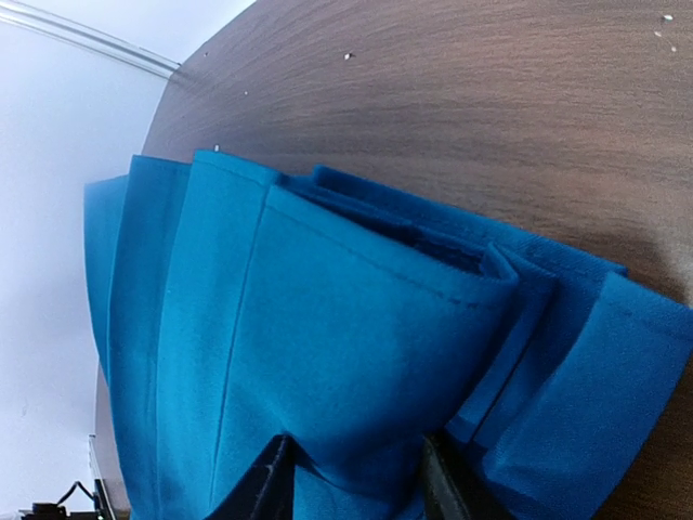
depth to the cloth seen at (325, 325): 8 centimeters
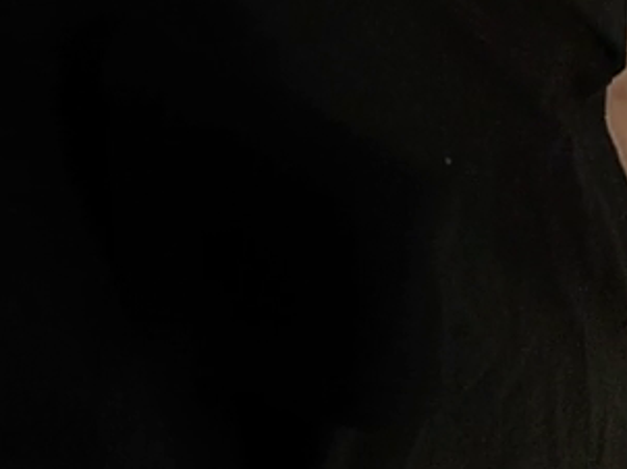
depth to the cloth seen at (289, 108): 17 centimeters
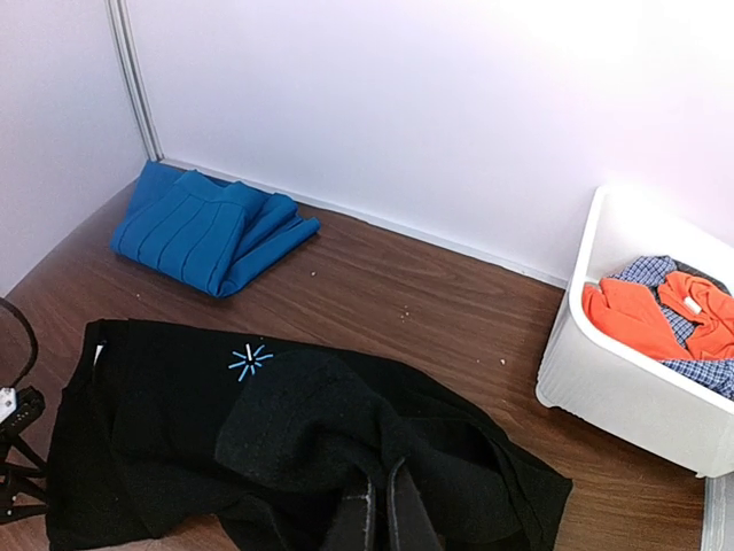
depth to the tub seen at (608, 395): 32 centimeters
